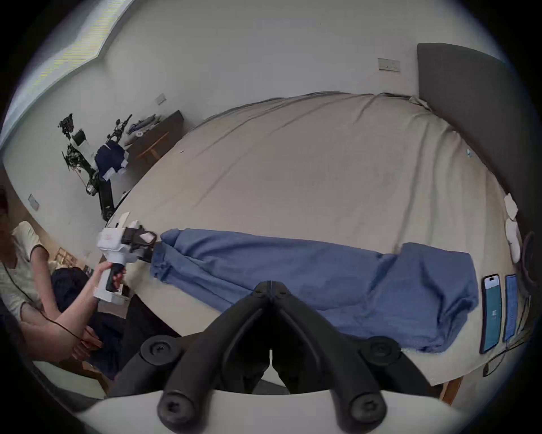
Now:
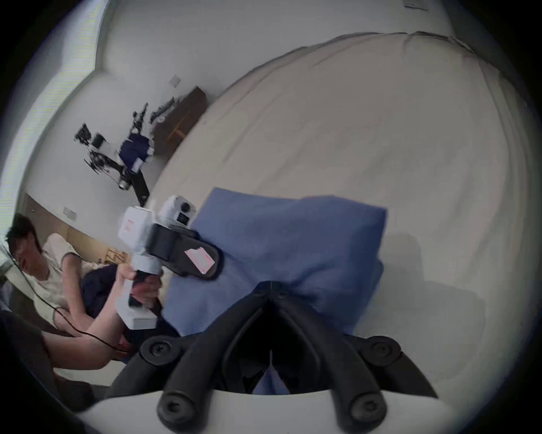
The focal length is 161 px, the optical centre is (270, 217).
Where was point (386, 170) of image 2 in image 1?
[309, 217]
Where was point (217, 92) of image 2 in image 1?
[196, 122]
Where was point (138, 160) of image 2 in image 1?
[111, 169]
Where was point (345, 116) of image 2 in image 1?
[293, 179]
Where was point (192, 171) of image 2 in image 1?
[171, 197]
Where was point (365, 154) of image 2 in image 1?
[299, 208]
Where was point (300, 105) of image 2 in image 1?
[265, 164]
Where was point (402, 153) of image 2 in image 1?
[321, 208]
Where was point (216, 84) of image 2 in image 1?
[196, 113]
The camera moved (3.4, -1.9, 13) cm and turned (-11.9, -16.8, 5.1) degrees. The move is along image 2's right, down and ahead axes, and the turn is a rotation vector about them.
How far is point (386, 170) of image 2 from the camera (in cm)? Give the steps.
In image 1: (309, 217)
Lens distortion: too large to triangulate
Estimated depth ≈ 14.2 cm
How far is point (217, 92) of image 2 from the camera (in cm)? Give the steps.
In image 1: (196, 122)
Lens distortion: too large to triangulate
Estimated depth ≈ 128.0 cm
